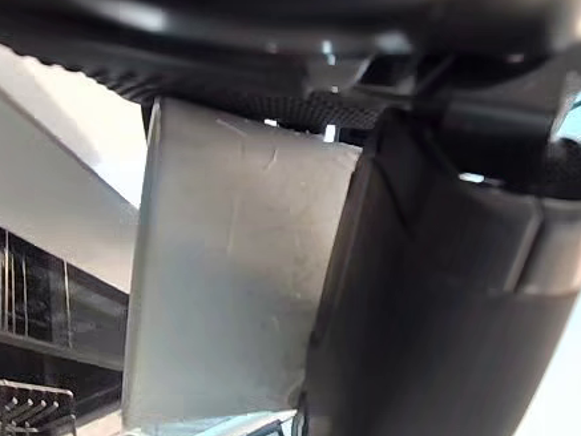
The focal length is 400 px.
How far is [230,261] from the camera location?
85 mm

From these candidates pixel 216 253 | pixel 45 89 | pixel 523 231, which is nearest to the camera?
pixel 523 231

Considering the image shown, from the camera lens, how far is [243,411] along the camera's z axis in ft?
0.305

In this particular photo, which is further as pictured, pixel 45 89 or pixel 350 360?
pixel 45 89

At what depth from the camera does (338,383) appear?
0.067 meters

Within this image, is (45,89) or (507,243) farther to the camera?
(45,89)

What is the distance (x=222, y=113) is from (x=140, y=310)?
0.044m

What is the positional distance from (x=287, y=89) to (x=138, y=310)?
0.057m

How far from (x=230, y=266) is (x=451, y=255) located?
0.049 m

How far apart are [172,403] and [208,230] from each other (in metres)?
0.041

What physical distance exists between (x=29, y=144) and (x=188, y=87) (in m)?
0.069

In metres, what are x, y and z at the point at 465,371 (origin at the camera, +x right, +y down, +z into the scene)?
(0.023, 0.020, 0.052)

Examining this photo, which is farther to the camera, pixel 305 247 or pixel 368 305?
pixel 305 247

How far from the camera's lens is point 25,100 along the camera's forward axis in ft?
0.351

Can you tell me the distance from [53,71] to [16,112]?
0.98 inches

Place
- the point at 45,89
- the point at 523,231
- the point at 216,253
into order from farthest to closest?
1. the point at 45,89
2. the point at 216,253
3. the point at 523,231

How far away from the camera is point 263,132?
0.081 metres

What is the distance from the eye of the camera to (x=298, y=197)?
0.274ft

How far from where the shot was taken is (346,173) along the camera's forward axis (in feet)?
0.278

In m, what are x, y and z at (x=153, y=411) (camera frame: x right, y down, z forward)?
(-0.031, 0.044, 0.092)

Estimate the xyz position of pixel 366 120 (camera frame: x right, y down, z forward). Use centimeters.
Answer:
(1.4, -1.8, 7.6)

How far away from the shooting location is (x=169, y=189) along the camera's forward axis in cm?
8.0

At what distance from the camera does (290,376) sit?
0.091 meters
